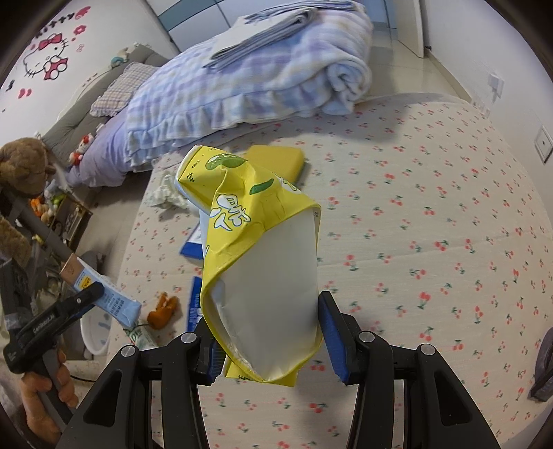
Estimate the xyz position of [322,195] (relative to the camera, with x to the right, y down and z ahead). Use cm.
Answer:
(5.6, -6.1, 26.4)

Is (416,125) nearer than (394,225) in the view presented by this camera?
No

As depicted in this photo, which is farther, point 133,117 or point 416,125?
point 133,117

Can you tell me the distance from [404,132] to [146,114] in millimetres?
567

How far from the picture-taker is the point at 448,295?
0.166m

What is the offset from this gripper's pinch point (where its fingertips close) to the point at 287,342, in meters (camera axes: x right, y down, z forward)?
(0.003, 0.009, -0.039)

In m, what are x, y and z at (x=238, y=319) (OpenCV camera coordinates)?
(-0.015, 0.029, 0.077)

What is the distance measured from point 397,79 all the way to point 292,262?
43.7 cm

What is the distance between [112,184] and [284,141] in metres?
1.185

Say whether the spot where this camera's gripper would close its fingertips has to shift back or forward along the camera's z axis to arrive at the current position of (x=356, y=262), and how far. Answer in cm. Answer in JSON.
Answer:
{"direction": "forward", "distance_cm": 8.7}

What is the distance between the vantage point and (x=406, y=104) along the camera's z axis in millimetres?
289

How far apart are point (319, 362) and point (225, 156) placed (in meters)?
0.196

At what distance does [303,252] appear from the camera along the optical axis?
0.316 ft

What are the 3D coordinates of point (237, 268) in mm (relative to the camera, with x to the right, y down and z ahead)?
(-15, 9, 75)

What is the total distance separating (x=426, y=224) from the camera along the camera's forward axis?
204mm

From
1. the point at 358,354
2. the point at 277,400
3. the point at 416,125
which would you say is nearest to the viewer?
the point at 358,354

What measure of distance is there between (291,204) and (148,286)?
0.309 metres

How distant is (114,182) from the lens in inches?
36.22

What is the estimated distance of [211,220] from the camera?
0.076 m

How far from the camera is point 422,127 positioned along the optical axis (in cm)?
25.8

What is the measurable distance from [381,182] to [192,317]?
0.278m

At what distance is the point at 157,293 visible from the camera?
28.2 centimetres

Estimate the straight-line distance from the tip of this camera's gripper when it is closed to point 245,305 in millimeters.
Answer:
54

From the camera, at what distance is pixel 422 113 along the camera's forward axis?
27.1 cm

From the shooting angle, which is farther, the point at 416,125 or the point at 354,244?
the point at 416,125

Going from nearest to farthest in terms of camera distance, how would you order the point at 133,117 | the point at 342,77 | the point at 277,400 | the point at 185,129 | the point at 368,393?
the point at 368,393 → the point at 277,400 → the point at 342,77 → the point at 185,129 → the point at 133,117

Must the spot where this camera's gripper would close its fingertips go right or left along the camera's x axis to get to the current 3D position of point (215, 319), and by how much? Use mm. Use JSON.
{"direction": "left", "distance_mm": 25}
